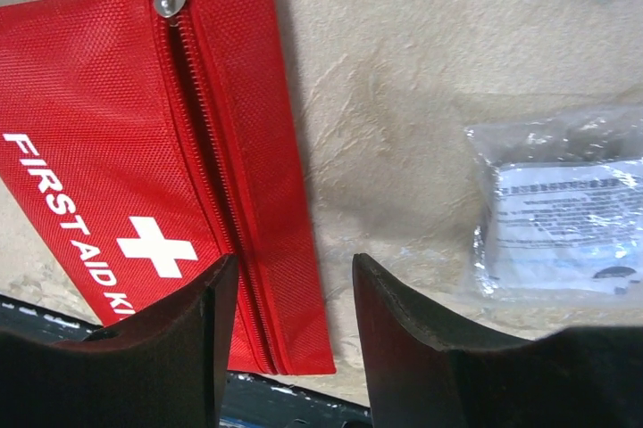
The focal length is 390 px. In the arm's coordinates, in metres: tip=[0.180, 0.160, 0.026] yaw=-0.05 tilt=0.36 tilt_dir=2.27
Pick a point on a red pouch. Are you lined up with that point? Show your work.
Red pouch: at (122, 102)
Spot straight below the gripper: (302, 241)
Offset right in the picture ≈ -0.059 m
Offset up in the picture ≈ 0.056 m
Picture right, in the arm's axes = (cos(yaw), sin(yaw)) = (cos(-0.05), sin(-0.05)) = (0.999, -0.050)
Picture up, in the arm's axes = (-sin(yaw), cos(yaw)) = (0.050, 0.999)
Move = offset right * picture right + offset up * picture up = -0.059 * (0.999, -0.050) + 0.056 * (0.050, 0.999) = (-0.056, 0.059) m
New position = tip + move = (0.180, 0.160) + (-0.056, 0.059) = (0.124, 0.219) m
Length of the move = sqrt((-0.056)^2 + 0.059^2) = 0.081 m
Lined up (within 0.02 m)? 0.081 >= 0.02, so no
